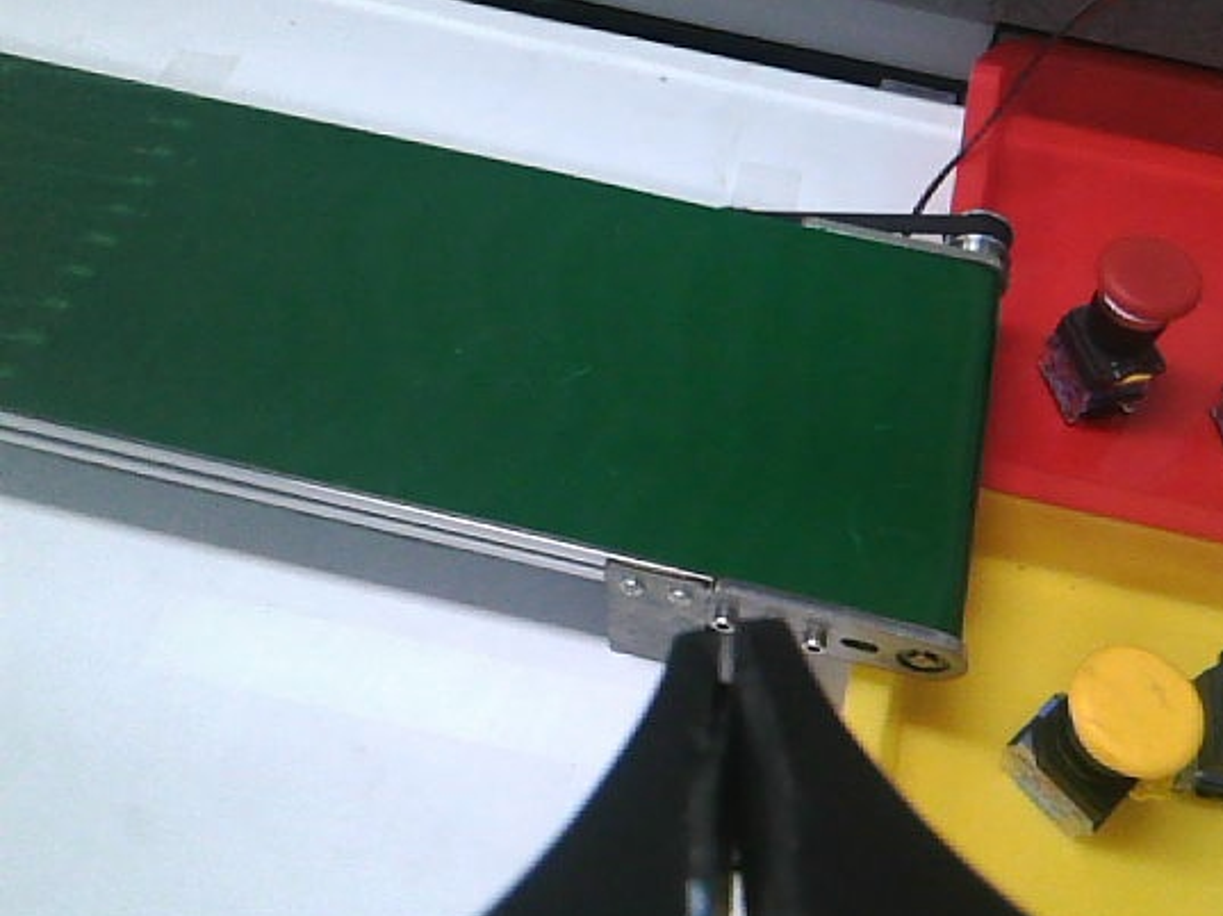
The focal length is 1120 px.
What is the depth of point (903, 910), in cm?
6.6
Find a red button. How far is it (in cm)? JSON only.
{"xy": [1146, 274], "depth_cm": 41.3}
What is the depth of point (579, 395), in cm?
37.7
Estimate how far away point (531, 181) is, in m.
0.43
